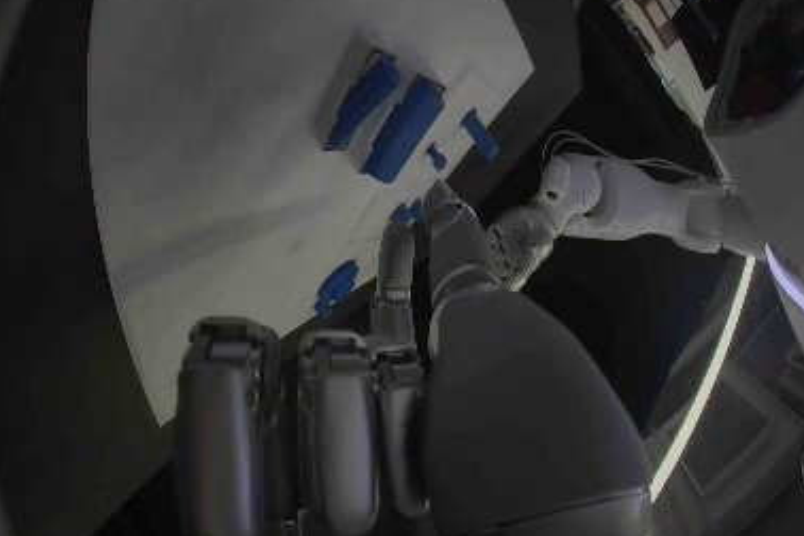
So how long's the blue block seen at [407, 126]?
approximately 0.062 m
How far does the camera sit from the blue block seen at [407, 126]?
approximately 0.160 m
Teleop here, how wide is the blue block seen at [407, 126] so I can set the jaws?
approximately 0.023 m
